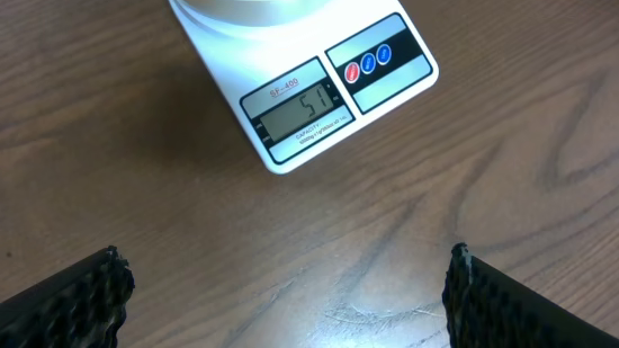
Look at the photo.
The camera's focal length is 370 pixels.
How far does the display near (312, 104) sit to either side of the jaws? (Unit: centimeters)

right 1.6 centimeters

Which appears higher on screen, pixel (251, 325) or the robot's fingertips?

the robot's fingertips

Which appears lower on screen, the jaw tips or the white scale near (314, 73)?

the jaw tips

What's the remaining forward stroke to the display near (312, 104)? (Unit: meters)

0.184 meters

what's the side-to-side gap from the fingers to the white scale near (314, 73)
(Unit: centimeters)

right 1.7 centimeters

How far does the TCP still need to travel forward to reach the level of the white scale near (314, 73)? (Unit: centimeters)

19.6 centimeters

